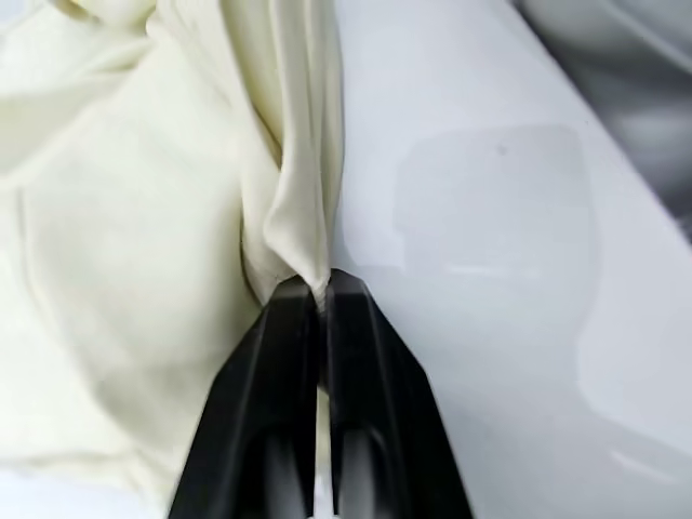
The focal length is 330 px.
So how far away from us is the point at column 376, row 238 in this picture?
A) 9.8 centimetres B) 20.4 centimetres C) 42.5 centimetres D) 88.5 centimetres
A) 9.8 centimetres
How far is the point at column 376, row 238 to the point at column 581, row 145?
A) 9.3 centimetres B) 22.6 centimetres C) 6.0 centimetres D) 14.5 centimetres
C) 6.0 centimetres
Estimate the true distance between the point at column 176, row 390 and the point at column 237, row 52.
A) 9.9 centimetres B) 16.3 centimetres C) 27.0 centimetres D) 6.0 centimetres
A) 9.9 centimetres
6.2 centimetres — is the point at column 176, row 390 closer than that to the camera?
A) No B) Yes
A) No
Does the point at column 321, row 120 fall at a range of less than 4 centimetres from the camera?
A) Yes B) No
B) No
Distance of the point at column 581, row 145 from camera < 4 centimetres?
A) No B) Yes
A) No
